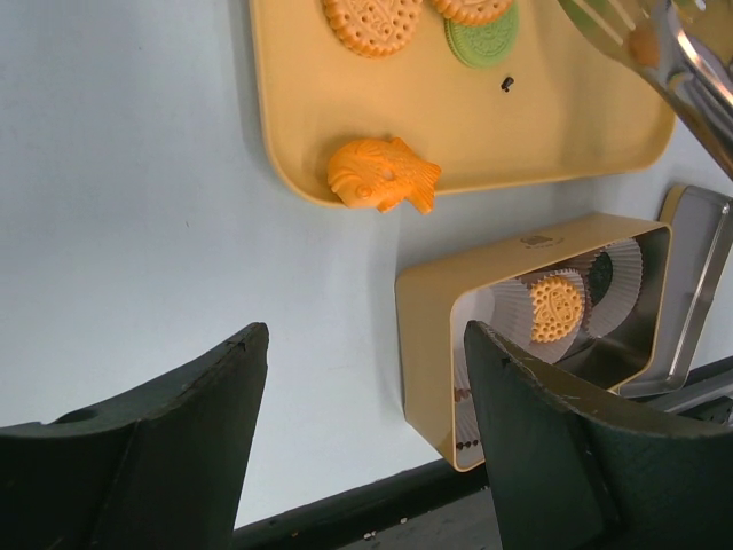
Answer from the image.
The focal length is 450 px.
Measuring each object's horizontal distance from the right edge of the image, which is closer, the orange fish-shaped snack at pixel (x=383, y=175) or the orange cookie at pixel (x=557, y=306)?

the orange cookie

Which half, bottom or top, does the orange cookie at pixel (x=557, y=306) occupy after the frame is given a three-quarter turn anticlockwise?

bottom

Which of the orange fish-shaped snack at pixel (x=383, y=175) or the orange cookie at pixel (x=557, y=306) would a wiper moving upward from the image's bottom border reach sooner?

the orange cookie

